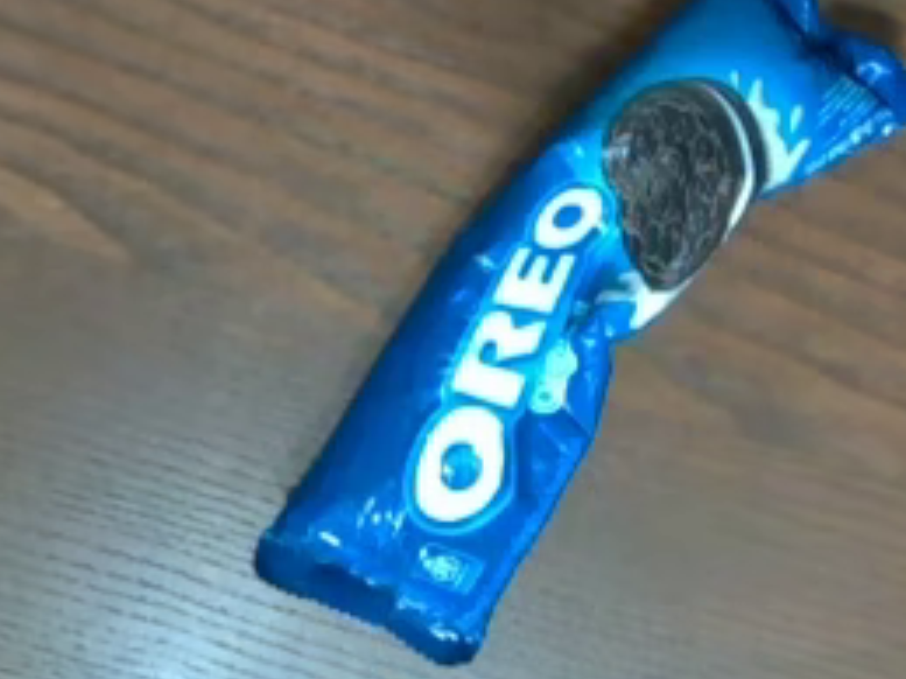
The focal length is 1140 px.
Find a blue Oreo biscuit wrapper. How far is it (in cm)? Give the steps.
Location: (757, 92)
Edge pixels: (333, 606), (820, 14)
Apparent span = √((820 − 333)² + (606 − 14)²) = 767 px
True span ≈ 18.6 cm
Distance from the camera = focal length × true span / apparent span = 1140 × 18.6 / 767 = 27.6 cm
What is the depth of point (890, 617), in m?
0.301
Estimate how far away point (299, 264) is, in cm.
29.3
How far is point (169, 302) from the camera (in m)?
0.293
